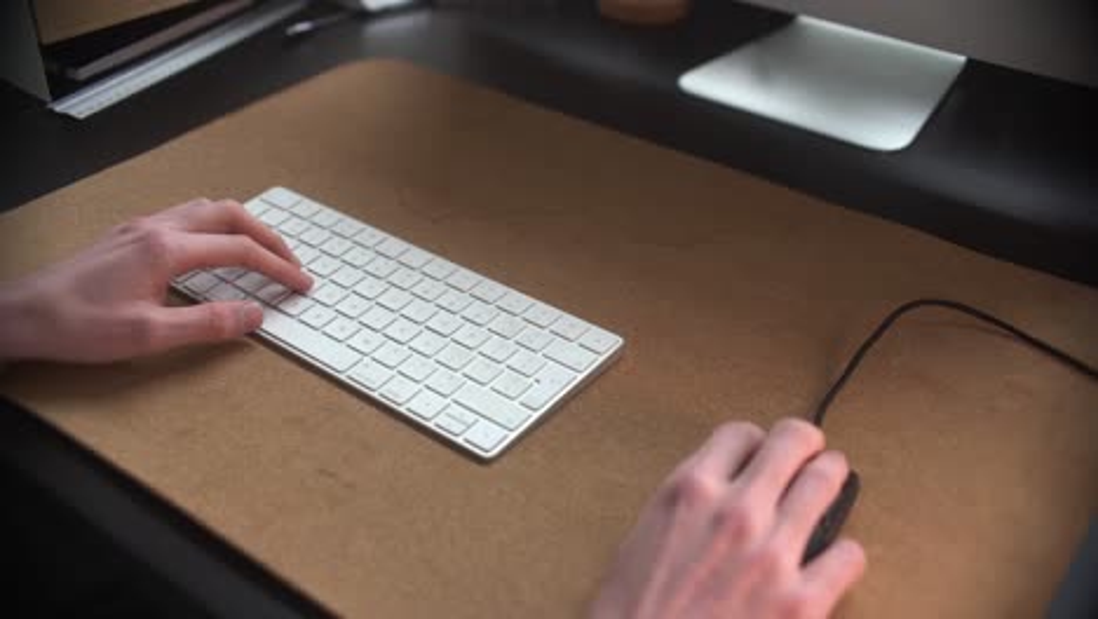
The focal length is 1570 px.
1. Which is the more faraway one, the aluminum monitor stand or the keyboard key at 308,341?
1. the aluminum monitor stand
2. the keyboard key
1. the aluminum monitor stand
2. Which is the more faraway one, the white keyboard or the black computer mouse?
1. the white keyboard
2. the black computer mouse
1. the white keyboard
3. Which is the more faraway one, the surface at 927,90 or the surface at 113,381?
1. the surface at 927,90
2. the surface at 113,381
1. the surface at 927,90
